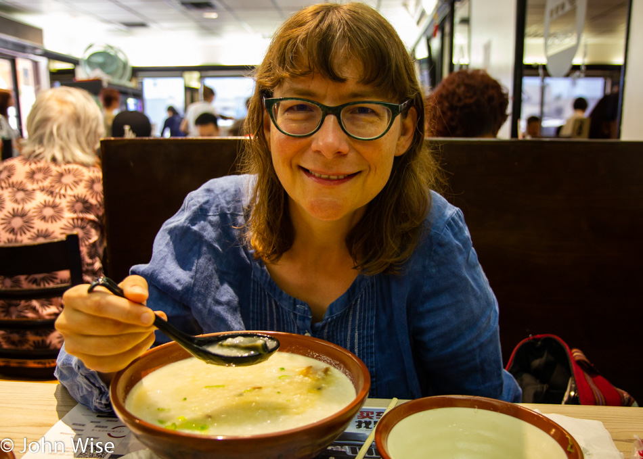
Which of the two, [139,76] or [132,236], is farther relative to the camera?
[139,76]

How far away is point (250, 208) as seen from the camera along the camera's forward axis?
3.82 feet

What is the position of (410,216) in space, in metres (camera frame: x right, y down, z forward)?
(0.20, -0.03, 1.07)

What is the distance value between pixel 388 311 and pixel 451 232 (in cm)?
23

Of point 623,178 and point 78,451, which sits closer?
point 78,451

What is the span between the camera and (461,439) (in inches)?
23.6

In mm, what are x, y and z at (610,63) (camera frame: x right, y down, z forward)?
(4543, -2604, 7453)

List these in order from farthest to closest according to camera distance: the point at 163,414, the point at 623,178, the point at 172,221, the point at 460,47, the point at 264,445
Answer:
the point at 460,47, the point at 623,178, the point at 172,221, the point at 163,414, the point at 264,445

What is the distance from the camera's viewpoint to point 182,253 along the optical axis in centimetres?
106

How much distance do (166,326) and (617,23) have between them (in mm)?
4052

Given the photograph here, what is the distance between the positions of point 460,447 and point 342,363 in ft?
0.61

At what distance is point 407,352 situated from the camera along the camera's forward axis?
1.02 meters

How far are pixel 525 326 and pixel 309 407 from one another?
1482 millimetres

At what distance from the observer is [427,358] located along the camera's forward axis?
3.40 feet

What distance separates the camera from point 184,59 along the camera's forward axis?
12641 millimetres

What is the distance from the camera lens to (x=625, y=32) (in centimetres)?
283

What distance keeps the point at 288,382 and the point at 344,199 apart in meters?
0.39

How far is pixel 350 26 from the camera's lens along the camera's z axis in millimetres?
893

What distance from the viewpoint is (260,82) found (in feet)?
3.34

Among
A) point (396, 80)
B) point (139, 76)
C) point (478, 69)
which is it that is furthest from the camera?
point (139, 76)

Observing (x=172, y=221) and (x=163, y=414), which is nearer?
(x=163, y=414)

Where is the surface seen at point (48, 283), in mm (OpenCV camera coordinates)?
(-1034, 205, 1797)

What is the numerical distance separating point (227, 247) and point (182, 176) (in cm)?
77
